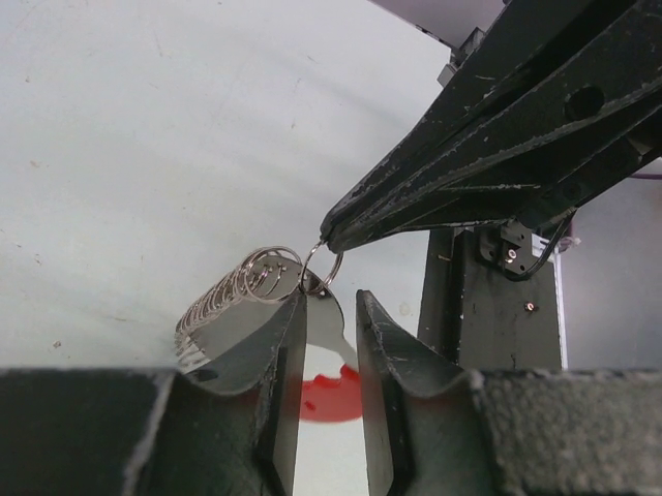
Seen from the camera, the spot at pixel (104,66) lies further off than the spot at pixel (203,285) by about 0.047 m.
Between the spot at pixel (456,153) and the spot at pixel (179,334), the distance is 0.219 m.
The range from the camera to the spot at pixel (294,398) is 0.110 m.
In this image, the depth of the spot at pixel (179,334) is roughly 0.266 m.
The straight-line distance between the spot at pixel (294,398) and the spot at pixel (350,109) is 0.383 m.
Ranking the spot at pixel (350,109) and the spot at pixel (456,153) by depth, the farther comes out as the spot at pixel (350,109).
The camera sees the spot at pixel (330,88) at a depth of 0.441 m.
